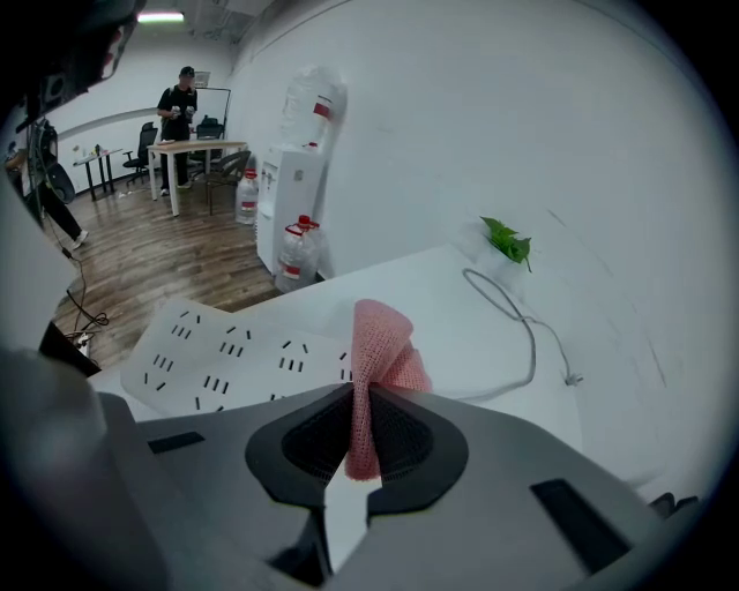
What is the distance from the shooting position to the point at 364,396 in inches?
3.79

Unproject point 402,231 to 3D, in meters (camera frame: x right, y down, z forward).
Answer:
(0.160, -0.302, 0.770)

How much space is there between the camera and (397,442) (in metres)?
0.067

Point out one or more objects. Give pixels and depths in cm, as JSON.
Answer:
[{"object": "pink cloth", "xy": [382, 341], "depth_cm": 11.9}]

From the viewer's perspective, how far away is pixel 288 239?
3.078 ft

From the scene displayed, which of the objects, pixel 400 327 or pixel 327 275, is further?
pixel 327 275

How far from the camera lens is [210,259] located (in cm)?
111.2

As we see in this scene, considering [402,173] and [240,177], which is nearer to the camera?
[402,173]

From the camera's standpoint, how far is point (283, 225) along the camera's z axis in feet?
3.340

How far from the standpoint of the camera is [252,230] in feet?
5.100

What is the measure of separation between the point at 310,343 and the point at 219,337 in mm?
67

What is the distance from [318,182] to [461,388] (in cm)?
123.1

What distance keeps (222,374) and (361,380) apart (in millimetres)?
90

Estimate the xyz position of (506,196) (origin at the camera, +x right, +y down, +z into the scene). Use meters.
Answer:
(0.480, -0.347, 0.463)

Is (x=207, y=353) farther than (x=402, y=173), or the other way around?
(x=402, y=173)

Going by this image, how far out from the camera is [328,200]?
1011 millimetres

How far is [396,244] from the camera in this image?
2.659 ft

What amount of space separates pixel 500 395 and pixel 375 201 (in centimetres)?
87.5
